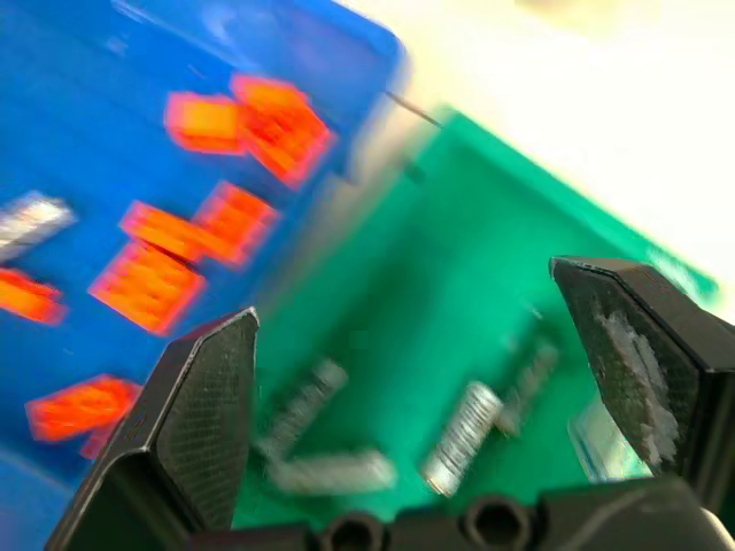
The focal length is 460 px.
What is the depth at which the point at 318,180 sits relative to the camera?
8.65 inches

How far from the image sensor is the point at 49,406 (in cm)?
18.3

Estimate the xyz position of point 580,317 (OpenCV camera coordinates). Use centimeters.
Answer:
(4.6, 0.9, 9.4)

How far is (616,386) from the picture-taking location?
3.18 inches

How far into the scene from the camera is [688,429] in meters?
0.062

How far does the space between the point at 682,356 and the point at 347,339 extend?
156 millimetres

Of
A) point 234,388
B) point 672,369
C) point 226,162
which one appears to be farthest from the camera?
point 226,162

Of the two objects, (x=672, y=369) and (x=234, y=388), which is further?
(x=234, y=388)

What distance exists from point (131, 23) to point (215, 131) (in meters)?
0.087

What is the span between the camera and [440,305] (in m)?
0.220

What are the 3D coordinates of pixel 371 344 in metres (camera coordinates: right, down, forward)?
(0.005, 0.032, 0.211)

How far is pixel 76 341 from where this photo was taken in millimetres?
194

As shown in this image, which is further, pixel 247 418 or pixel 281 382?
pixel 281 382

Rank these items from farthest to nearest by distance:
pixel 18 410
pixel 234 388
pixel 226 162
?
pixel 226 162, pixel 18 410, pixel 234 388

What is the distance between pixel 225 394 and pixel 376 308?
135mm

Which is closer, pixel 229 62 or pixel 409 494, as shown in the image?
pixel 409 494

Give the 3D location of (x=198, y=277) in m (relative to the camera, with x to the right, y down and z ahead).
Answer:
(-0.075, 0.001, 0.206)

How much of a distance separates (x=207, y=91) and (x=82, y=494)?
22.6cm

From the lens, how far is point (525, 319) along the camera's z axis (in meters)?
0.222

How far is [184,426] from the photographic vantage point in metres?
0.068

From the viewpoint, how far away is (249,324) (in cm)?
10.1

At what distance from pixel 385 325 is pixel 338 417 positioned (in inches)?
1.84

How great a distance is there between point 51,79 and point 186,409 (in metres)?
0.241
